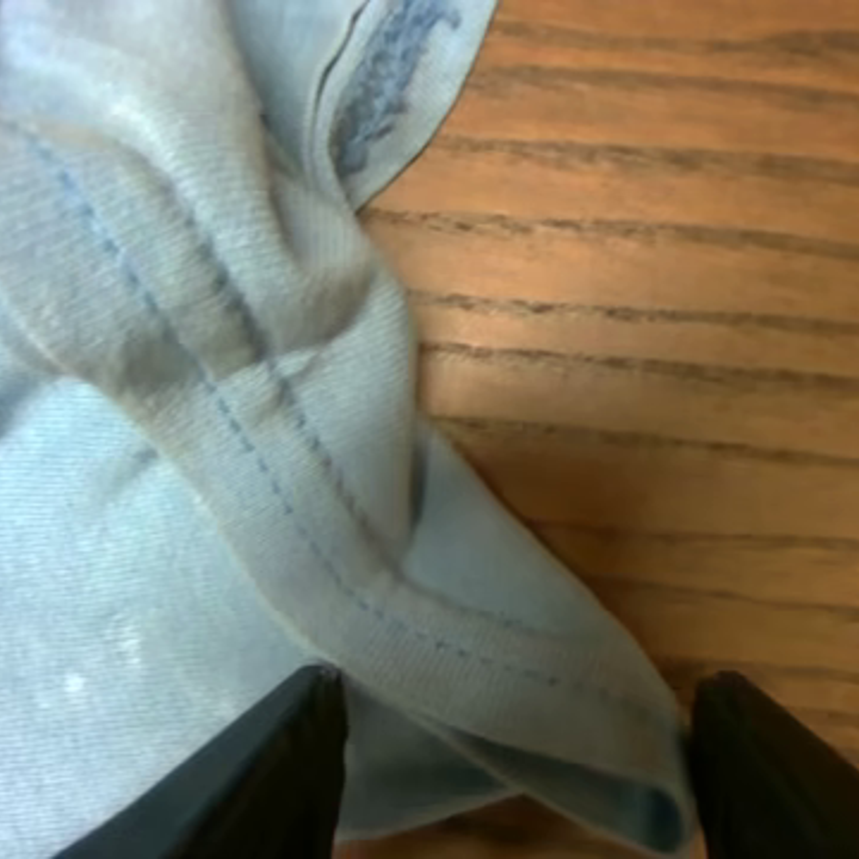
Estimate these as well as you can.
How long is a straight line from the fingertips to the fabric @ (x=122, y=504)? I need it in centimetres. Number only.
5.9
